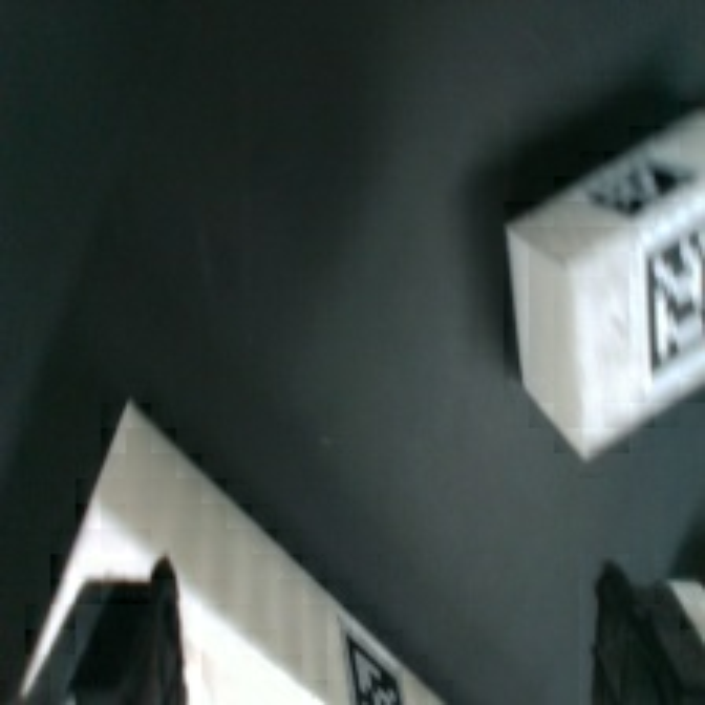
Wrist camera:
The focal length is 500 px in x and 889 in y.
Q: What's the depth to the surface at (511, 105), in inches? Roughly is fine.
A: Roughly 5 inches.
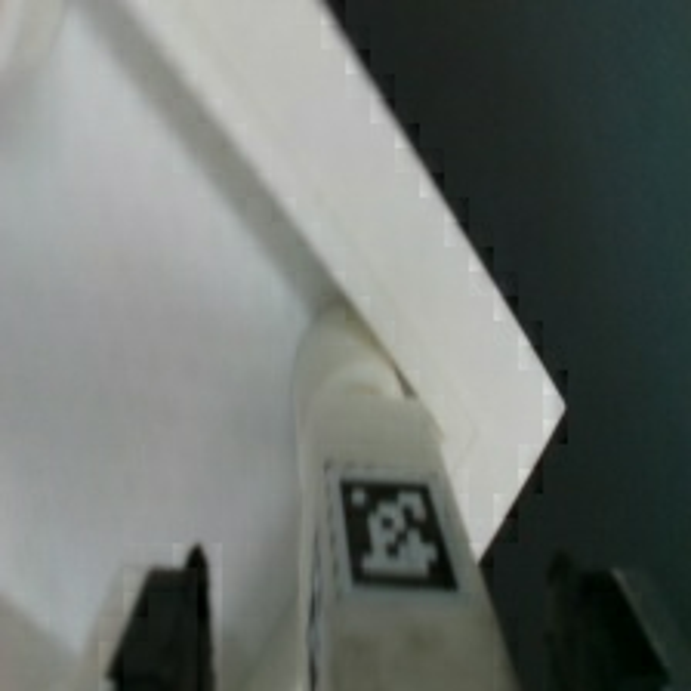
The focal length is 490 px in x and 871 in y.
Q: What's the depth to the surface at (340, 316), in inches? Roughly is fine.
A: Roughly 6 inches.
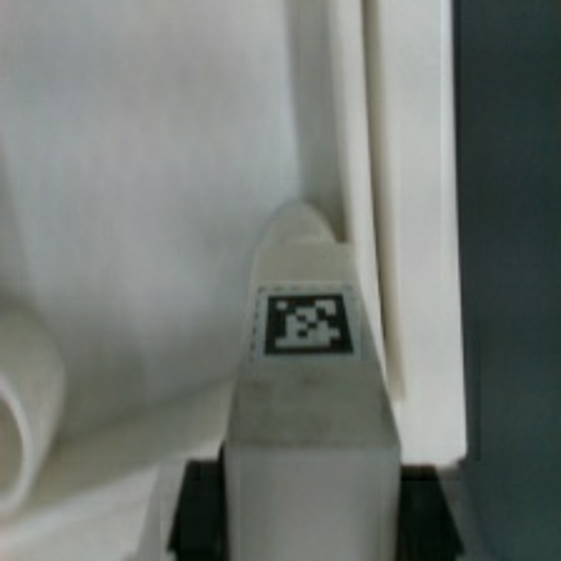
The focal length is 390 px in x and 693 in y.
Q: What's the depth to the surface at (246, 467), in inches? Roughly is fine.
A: Roughly 3 inches.
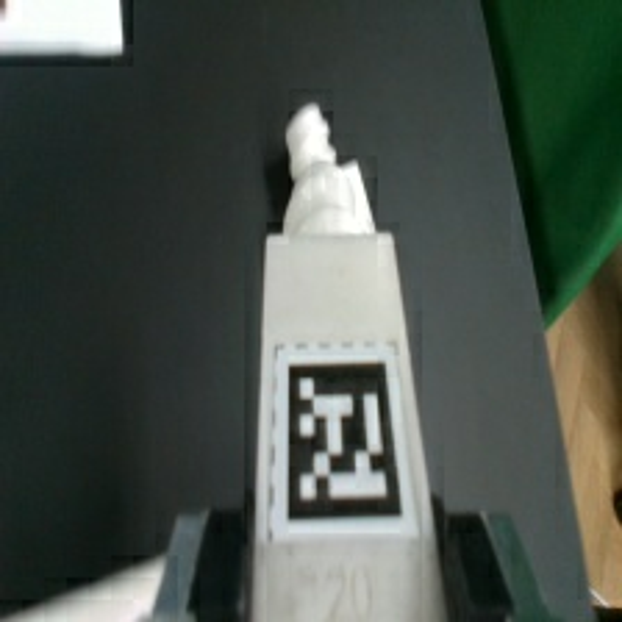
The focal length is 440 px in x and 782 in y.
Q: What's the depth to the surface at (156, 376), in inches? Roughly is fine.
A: Roughly 8 inches.
